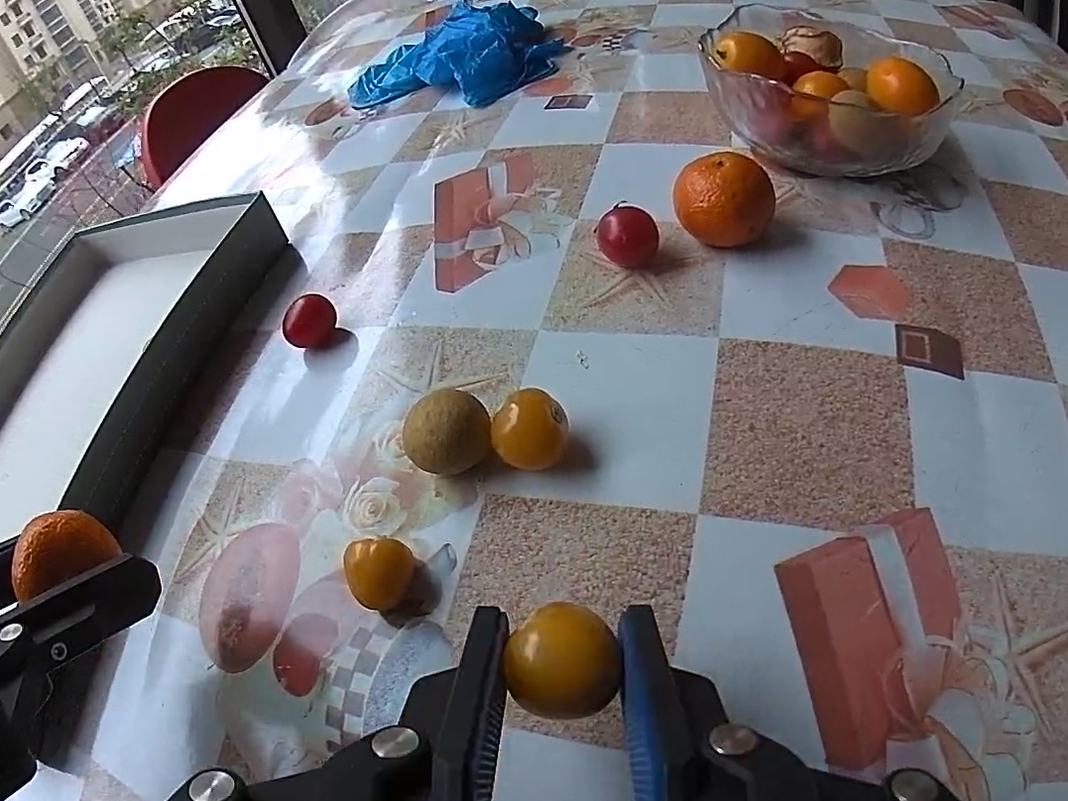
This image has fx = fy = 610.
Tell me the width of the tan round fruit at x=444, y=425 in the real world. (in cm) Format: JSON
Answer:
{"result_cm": 2.6}
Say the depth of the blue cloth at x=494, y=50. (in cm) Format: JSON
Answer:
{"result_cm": 31.7}
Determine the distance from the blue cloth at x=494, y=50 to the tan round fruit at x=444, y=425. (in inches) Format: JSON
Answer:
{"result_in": 11.6}
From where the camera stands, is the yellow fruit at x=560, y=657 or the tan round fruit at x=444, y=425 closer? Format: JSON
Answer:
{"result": "yellow fruit"}
